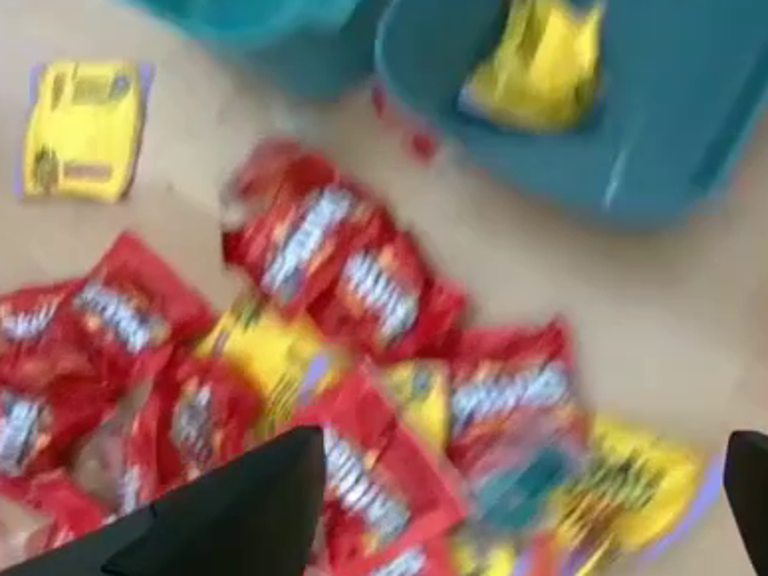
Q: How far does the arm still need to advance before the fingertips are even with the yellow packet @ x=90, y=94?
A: 29.2 centimeters
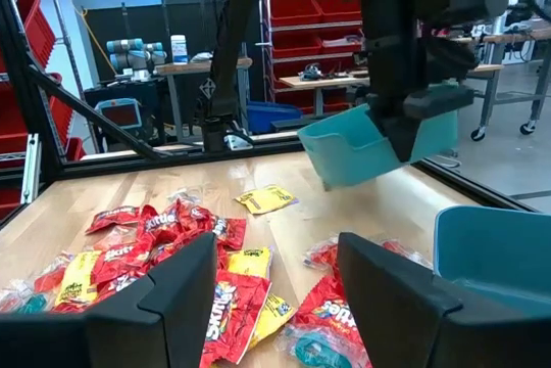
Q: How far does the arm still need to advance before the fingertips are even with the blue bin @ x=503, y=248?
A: 16.1 centimeters
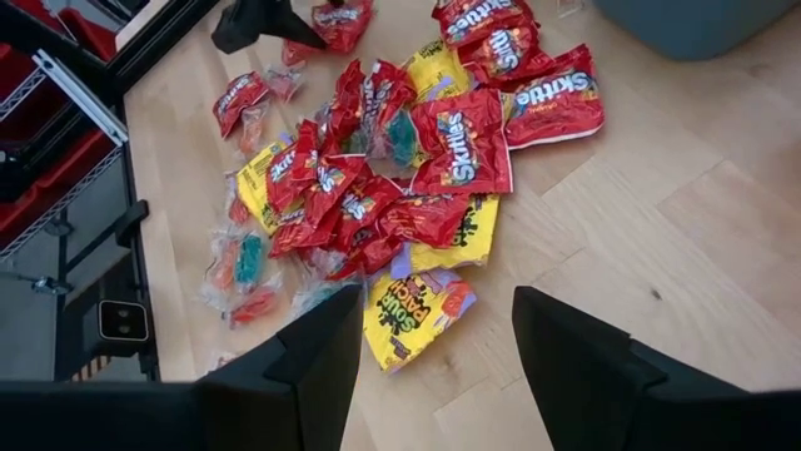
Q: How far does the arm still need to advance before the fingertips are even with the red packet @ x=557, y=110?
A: 20.0 centimeters
